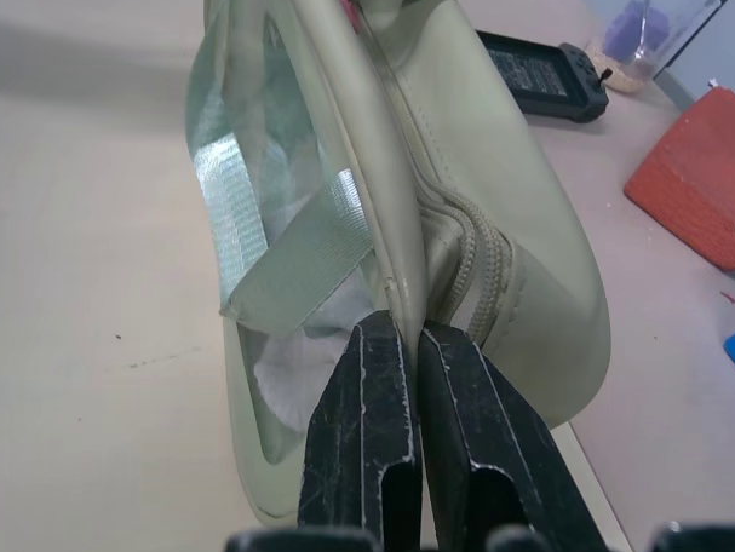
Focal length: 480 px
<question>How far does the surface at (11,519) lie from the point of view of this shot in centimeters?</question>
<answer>17.4</answer>
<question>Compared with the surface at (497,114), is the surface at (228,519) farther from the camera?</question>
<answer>yes</answer>
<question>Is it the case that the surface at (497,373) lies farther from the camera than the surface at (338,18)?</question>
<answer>no</answer>
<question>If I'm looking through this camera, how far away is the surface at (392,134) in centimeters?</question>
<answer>10.1</answer>
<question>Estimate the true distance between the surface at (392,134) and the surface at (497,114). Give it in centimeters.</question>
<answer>5.2</answer>
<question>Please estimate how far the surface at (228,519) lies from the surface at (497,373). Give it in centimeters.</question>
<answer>16.8</answer>
